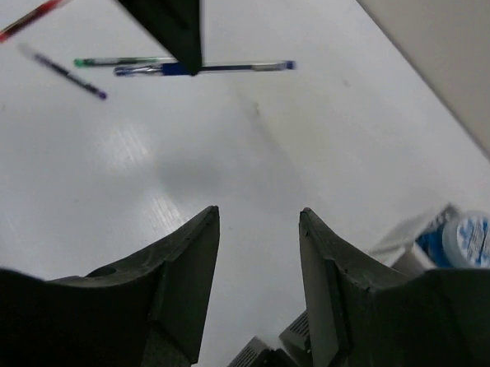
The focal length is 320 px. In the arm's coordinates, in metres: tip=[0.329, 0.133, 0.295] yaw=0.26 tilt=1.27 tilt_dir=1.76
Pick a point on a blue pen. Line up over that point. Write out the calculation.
Blue pen: at (167, 68)
Where the gripper would land: (218, 271)
Gap right in the picture ≈ -0.065 m
Gap up in the picture ≈ 0.142 m
Picture right, in the arm's axes = (cos(yaw), sin(yaw)) = (cos(0.26), sin(0.26)) = (0.966, 0.257)
Picture up, in the arm's axes = (-sin(yaw), cos(yaw)) = (-0.257, 0.966)
Move = gap right × picture right + gap up × picture up = -0.065 × (0.966, 0.257) + 0.142 × (-0.257, 0.966) = (-0.099, 0.120) m
New position = tip + move = (0.329, 0.133) + (-0.099, 0.120) = (0.230, 0.253) m
Distance to move = √((-0.099)² + 0.120²) = 0.156 m
Lined up already (within 0.02 m)? 0.156 ≥ 0.02, so no
